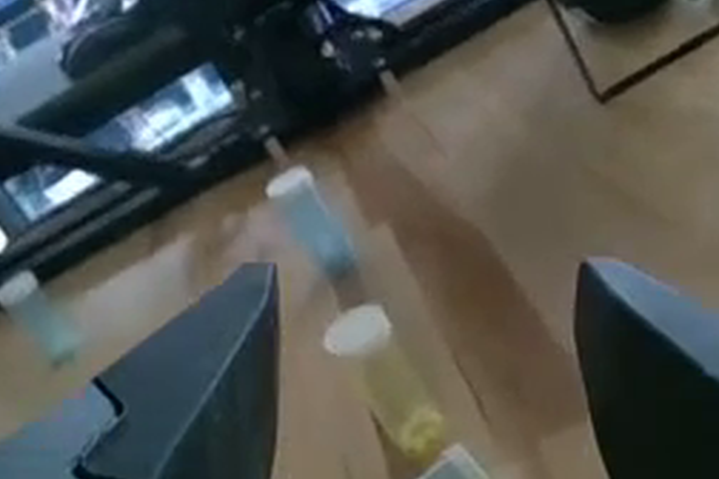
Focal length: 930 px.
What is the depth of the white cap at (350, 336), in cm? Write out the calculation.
Physical span ≈ 2.7 cm
Endpoints: (326, 349), (387, 318)
Apparent span = √((387 - 326)² + (349 - 318)²) = 68 px
Distance from the camera = focal length · physical span / apparent span = 930 · 2.7 / 68 = 36.9 cm
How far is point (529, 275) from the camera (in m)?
0.442
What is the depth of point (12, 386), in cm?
63.0
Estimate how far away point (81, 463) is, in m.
0.061
